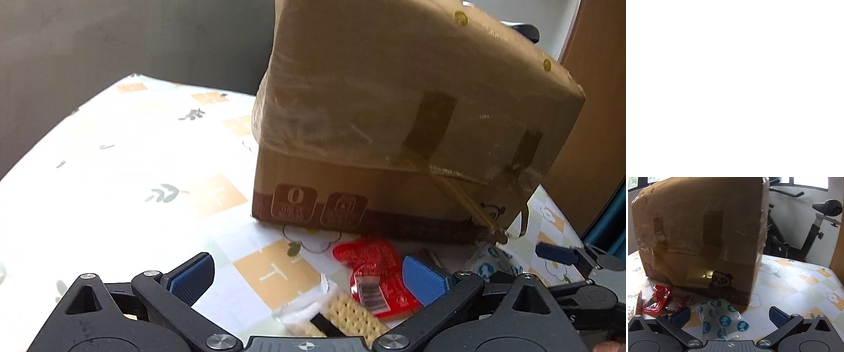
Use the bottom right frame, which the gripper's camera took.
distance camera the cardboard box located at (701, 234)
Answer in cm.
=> Roughly 17.6 cm.
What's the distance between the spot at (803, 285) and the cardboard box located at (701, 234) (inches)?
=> Just about 11.3 in.
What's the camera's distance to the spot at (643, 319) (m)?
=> About 0.062 m.
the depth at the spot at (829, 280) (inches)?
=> Around 13.0 in.
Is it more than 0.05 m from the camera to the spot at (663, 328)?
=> yep
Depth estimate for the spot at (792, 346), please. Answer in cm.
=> It's roughly 4.7 cm from the lens.
